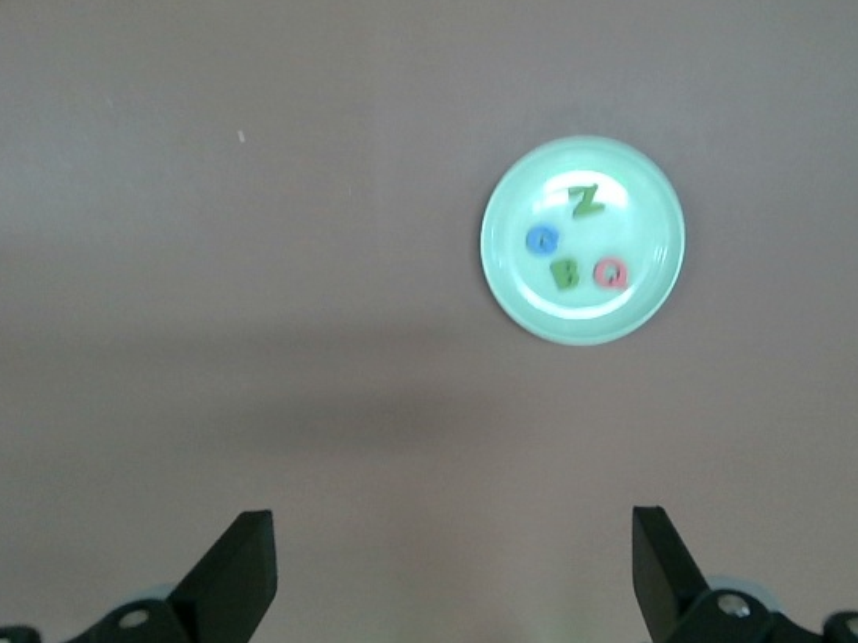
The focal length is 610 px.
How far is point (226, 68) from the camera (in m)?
0.584
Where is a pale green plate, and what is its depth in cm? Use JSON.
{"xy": [584, 238], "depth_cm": 60.5}
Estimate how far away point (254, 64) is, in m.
0.583
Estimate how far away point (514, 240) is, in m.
0.604
